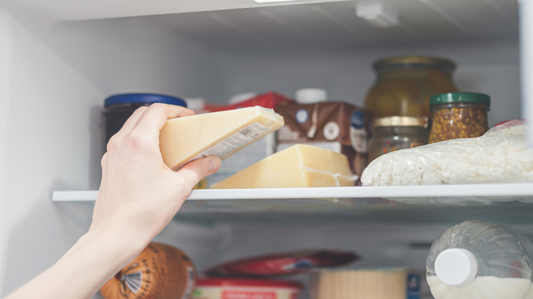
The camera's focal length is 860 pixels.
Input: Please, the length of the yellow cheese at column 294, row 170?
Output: Approximately 141 millimeters.
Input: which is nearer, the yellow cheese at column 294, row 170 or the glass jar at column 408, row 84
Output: The yellow cheese.
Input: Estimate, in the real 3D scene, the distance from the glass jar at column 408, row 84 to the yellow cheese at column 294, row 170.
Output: Approximately 249 millimeters.
